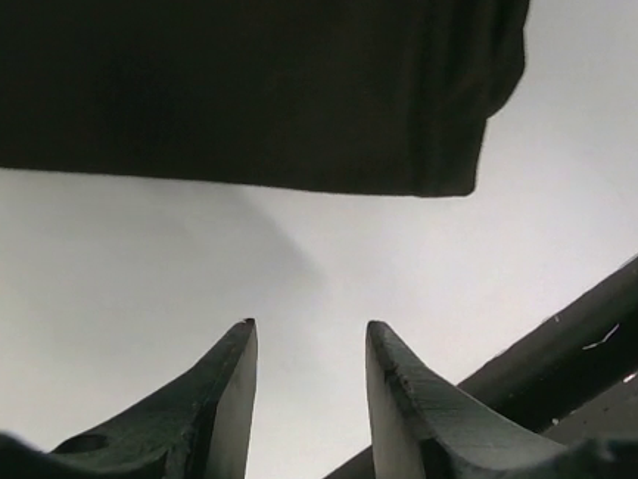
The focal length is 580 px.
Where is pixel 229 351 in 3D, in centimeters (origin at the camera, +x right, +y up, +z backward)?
(-1.9, -2.4, -12.0)

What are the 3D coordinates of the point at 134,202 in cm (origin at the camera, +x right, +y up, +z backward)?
(-5.5, 1.1, -17.3)

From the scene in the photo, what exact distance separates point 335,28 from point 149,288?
0.098 metres

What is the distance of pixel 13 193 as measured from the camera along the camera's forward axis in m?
0.169

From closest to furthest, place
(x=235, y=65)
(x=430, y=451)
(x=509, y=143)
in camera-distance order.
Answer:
(x=430, y=451), (x=235, y=65), (x=509, y=143)

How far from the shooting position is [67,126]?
0.521 ft

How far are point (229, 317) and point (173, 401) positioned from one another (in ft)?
0.328

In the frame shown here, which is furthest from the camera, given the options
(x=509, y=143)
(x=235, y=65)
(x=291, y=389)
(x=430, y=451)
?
(x=291, y=389)

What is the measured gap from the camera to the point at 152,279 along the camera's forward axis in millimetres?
184

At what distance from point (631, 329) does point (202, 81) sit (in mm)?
175

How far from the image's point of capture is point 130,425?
8.2cm

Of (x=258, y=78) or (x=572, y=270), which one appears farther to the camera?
(x=572, y=270)

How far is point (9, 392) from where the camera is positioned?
0.196 metres

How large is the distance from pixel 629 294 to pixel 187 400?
174 millimetres

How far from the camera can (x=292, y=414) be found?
0.211 m

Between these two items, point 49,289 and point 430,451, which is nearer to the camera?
point 430,451

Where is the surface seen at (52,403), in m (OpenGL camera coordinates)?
(-0.094, -0.058, -0.199)

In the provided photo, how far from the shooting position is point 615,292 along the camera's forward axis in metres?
0.203

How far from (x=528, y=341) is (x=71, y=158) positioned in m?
0.164

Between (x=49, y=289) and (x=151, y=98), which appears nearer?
(x=151, y=98)

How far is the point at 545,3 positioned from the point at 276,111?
8.0 cm

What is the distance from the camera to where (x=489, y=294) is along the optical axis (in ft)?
0.648

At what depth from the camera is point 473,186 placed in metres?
0.178
